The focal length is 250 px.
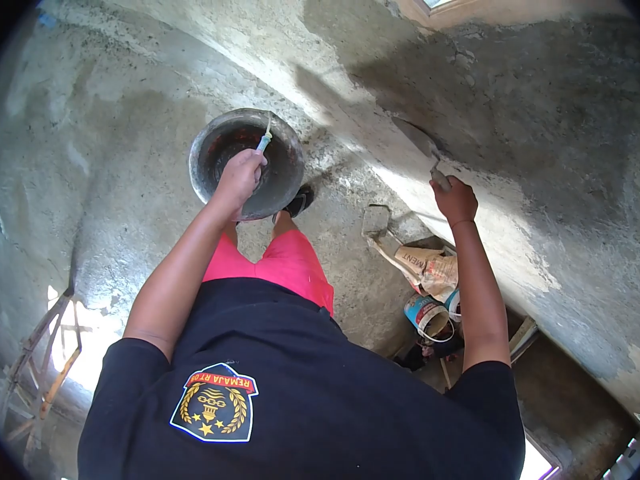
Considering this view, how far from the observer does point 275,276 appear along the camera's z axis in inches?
21.26

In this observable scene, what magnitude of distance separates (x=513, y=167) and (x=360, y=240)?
1.163m

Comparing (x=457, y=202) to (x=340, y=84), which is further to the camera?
(x=340, y=84)

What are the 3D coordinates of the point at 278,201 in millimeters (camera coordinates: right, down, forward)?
(-108, -101, 630)

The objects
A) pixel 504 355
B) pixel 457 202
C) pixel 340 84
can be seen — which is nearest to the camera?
pixel 504 355

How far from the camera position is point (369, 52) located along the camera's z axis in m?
0.361

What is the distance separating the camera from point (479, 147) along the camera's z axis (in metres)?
0.394

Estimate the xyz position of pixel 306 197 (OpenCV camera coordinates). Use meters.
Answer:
(-0.072, -0.219, 1.262)

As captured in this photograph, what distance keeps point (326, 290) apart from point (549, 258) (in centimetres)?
66.7

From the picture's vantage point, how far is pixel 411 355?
1936mm

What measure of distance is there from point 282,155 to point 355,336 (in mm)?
1537

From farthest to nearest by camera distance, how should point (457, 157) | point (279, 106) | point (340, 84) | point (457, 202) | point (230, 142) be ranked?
point (279, 106) > point (230, 142) > point (340, 84) > point (457, 157) > point (457, 202)

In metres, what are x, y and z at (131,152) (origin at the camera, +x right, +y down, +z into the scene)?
(-0.914, -0.424, 0.873)

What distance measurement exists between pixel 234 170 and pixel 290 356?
0.922ft

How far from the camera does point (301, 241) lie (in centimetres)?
81.3

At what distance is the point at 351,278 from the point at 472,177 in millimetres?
1152

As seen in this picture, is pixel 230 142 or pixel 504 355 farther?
pixel 230 142

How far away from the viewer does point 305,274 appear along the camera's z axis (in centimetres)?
61.6

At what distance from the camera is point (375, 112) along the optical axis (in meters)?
0.614

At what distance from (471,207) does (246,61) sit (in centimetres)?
97.6

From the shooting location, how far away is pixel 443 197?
484 millimetres

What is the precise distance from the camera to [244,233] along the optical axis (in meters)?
1.267
